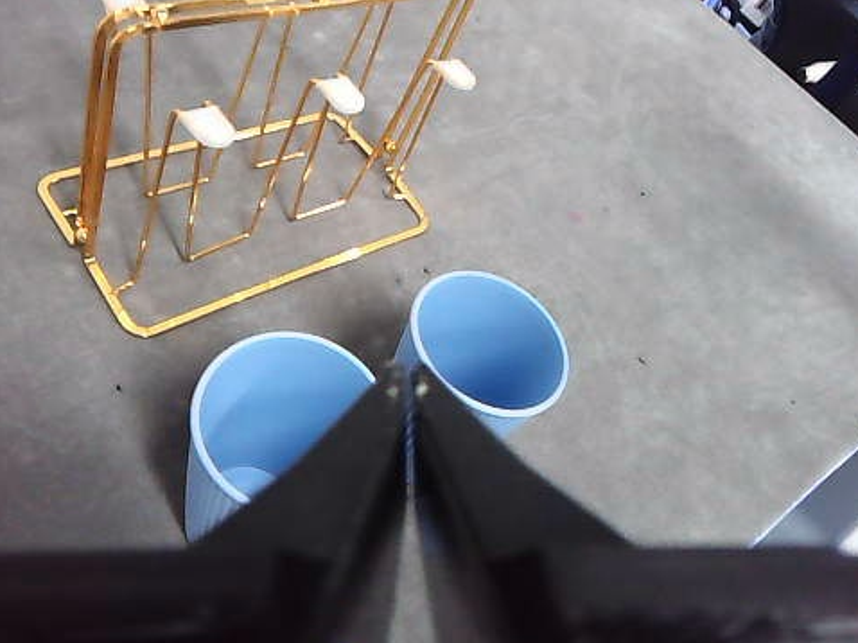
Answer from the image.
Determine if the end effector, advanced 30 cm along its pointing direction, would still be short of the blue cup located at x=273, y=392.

no

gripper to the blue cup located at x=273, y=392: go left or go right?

left

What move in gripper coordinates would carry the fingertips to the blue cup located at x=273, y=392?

left 6.1 cm; down 13.0 cm; forward 20.8 cm

